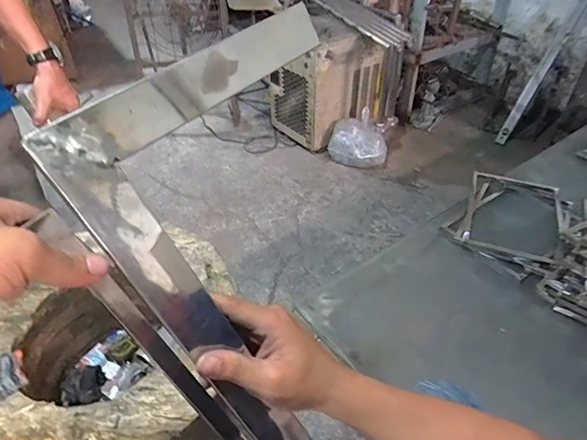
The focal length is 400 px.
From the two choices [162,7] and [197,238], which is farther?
[162,7]

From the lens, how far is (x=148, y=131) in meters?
1.44

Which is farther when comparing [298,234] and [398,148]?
[398,148]

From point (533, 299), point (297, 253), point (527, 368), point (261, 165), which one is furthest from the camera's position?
point (261, 165)

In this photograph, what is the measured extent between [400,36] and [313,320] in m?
1.17

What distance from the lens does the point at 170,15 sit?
1.85 metres

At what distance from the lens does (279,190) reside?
1674 mm

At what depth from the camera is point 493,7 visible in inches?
75.91

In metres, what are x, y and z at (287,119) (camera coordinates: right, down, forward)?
(-0.029, -0.482, 1.899)

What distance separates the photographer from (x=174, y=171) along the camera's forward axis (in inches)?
70.71

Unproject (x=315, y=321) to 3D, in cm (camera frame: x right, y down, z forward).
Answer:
(5.3, 24.2, 94.9)

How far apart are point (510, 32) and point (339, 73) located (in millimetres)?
889

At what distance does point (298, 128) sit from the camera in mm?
1851

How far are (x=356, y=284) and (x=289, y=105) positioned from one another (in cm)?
108.7

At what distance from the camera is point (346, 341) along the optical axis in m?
0.92

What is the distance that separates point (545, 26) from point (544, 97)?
32.5 centimetres

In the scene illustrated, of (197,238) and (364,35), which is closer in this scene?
(197,238)

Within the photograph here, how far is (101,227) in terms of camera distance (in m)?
0.26

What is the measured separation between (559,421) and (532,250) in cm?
52.6

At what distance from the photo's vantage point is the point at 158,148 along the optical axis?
1.93m

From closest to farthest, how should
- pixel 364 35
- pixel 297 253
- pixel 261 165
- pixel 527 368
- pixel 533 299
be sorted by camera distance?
pixel 527 368 < pixel 533 299 < pixel 297 253 < pixel 364 35 < pixel 261 165

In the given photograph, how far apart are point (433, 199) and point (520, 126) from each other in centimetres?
87.4

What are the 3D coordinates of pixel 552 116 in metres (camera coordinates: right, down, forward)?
(1.321, -0.527, 2.028)
